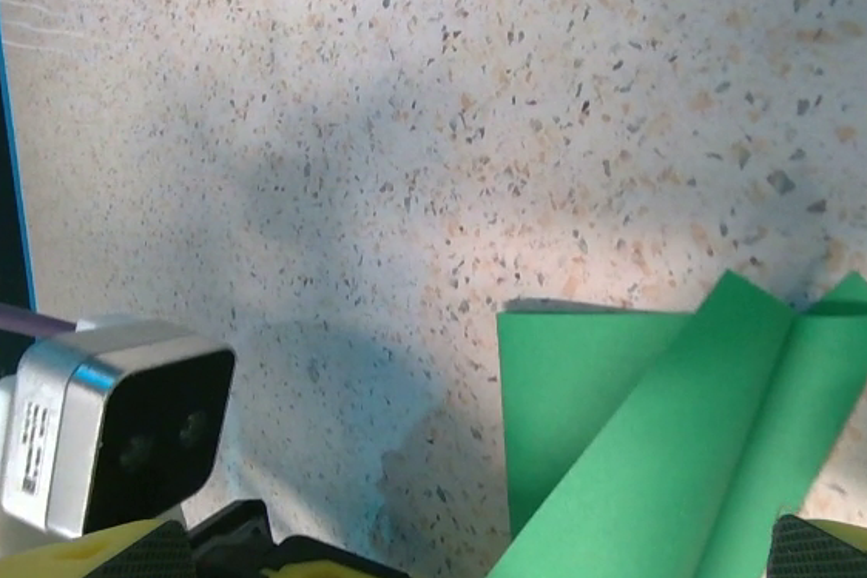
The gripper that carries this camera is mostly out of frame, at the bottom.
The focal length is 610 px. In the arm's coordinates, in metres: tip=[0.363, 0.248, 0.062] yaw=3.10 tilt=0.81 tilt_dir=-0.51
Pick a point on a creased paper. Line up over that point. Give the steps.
Creased paper: pixel (671, 461)
Spot straight below the gripper: (589, 493)
Offset right in the picture ≈ 0.013 m
Offset up in the picture ≈ 0.008 m
Picture right, in the arm's axes = (cos(yaw), sin(yaw)) = (cos(3.10), sin(3.10)) = (-0.999, 0.042)
Picture up, in the arm's axes = (-sin(yaw), cos(yaw)) = (-0.042, -0.999)
Move = offset right × picture right + offset up × picture up = 0.013 × (-0.999, 0.042) + 0.008 × (-0.042, -0.999) = (-0.013, -0.007) m
New position = tip + move = (0.363, 0.248) + (-0.013, -0.007) = (0.350, 0.241) m
Length of the move = √((-0.013)² + (-0.007)²) = 0.015 m
Lined up before moving (within 0.02 m)? 0.015 < 0.02, so yes
